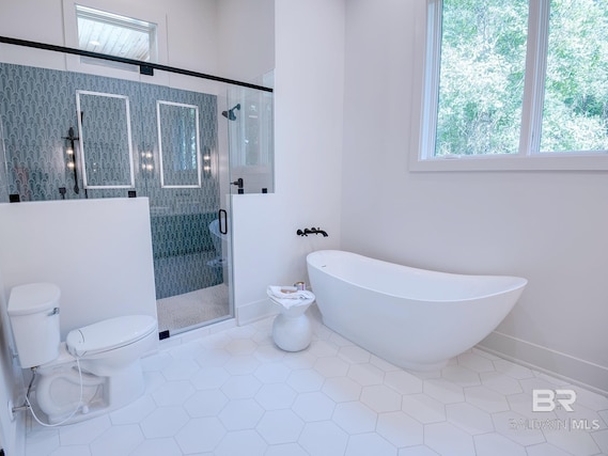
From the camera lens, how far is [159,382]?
1971 mm

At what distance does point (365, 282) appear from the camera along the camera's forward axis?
2829mm

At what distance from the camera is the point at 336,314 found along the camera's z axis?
2.47 m

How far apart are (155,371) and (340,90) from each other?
3086mm

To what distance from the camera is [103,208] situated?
2001mm

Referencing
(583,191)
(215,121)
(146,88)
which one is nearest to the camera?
(583,191)

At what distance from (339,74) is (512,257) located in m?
2.37

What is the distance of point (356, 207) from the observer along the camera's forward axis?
3.28m

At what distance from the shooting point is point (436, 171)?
2564 mm

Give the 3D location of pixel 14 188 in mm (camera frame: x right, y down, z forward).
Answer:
(-1793, -245, 1802)

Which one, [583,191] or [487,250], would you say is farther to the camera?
[487,250]

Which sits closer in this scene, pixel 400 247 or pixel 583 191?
pixel 583 191

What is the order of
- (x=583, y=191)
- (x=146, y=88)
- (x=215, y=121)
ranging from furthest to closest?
(x=215, y=121) → (x=146, y=88) → (x=583, y=191)

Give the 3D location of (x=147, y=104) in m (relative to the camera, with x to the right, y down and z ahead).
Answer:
(-1.22, -0.96, 2.31)

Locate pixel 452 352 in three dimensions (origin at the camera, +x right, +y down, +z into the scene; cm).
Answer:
(94, 80, 198)

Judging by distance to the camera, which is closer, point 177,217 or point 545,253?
point 545,253

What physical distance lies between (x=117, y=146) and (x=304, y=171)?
1.65m

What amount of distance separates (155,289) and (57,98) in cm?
154

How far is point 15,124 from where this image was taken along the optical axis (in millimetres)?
1894

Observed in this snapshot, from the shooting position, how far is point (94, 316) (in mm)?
2017

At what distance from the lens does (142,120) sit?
2.29 meters

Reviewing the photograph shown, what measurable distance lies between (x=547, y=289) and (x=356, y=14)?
2.94 metres

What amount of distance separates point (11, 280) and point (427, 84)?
3.30 metres
